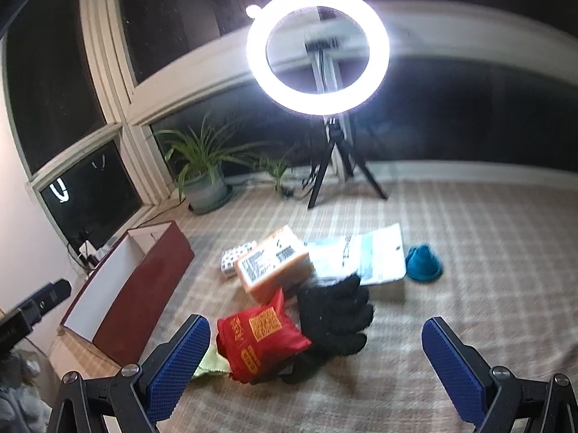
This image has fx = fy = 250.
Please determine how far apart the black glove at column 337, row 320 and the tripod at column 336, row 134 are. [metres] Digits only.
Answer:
0.36
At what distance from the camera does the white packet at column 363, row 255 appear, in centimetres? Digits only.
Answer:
39
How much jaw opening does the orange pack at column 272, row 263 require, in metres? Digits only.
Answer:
0.11
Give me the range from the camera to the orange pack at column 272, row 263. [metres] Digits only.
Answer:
0.37
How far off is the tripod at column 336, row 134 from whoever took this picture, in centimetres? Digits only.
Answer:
48
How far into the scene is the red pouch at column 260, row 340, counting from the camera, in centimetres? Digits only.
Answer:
28
